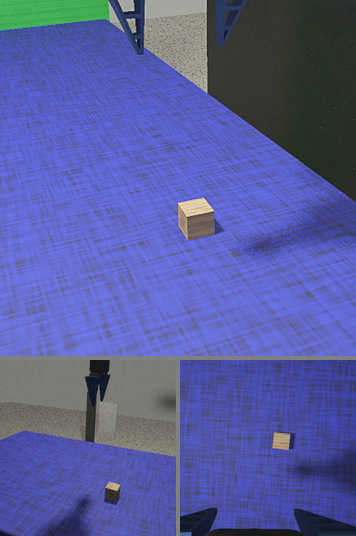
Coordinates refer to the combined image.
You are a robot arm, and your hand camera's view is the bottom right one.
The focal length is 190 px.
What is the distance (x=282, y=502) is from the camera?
0.378 metres

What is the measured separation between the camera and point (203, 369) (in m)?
0.367

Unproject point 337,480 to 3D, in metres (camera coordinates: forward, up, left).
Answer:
(0.380, -0.066, -0.138)

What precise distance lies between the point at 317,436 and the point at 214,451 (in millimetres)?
208

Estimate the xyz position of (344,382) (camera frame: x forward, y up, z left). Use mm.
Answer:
(375, 129, -151)

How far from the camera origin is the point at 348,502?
38.1 cm

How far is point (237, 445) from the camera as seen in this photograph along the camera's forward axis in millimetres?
373

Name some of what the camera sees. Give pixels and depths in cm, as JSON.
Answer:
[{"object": "cube", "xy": [281, 440], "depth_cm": 34.5}]

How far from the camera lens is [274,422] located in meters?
0.374

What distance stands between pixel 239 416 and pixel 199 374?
0.116m

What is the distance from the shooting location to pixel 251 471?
1.230ft

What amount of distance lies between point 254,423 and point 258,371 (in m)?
0.102

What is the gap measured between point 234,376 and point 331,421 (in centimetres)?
21.2

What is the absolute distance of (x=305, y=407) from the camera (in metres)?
0.374

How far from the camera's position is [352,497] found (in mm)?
381
